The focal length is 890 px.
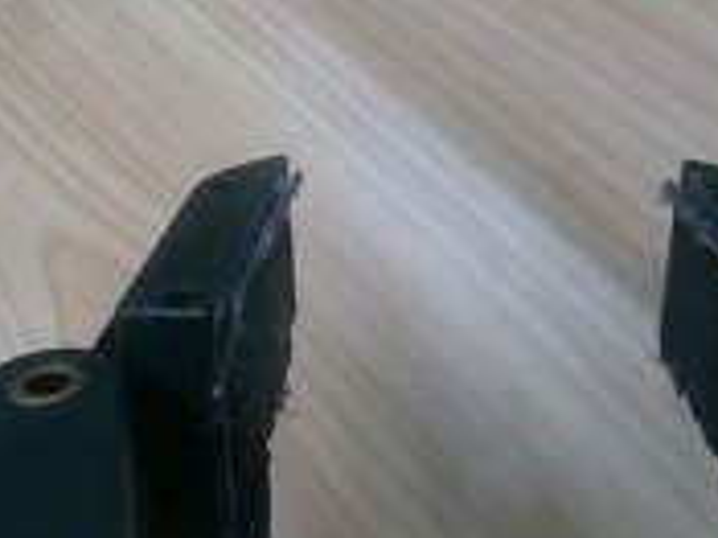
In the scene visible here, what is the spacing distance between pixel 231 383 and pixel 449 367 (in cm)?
7.9

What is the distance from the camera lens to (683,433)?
14.4 cm

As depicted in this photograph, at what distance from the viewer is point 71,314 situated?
0.16 m

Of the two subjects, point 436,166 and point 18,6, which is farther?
point 18,6

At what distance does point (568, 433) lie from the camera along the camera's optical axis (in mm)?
146

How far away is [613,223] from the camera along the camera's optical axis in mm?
162

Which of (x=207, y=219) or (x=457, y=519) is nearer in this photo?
(x=207, y=219)

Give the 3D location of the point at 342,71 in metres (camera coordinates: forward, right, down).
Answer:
(0.181, -0.003, -0.041)

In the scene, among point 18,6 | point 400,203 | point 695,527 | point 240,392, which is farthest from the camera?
point 18,6

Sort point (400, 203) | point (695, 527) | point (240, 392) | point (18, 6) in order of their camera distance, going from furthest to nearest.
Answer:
1. point (18, 6)
2. point (400, 203)
3. point (695, 527)
4. point (240, 392)

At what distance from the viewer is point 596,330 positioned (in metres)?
0.15

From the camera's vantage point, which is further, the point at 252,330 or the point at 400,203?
the point at 400,203

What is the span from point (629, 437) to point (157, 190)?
0.10 metres

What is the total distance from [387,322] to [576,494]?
4.2 centimetres

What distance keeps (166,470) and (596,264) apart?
3.99 inches

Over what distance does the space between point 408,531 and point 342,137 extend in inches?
2.94

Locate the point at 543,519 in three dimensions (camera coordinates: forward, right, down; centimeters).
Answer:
(14.0, 2.9, 3.8)

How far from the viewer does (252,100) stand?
179mm

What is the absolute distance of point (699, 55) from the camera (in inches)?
7.01

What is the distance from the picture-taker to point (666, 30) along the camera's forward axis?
0.18m

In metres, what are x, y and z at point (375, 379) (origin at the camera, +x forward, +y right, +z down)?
(0.151, 0.003, 0.018)

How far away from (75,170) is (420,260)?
0.227ft

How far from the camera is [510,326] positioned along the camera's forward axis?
0.15 metres
